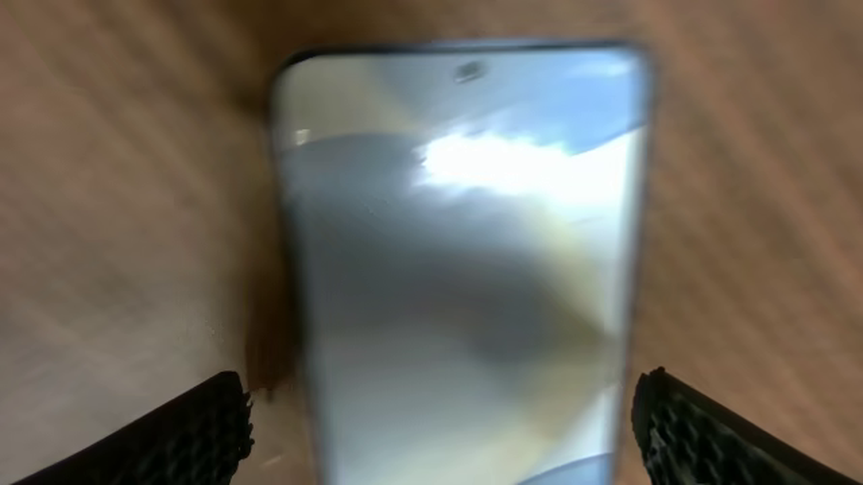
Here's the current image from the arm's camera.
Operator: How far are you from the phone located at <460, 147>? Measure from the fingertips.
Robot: About 55 mm
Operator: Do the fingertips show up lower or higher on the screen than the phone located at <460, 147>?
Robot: Lower
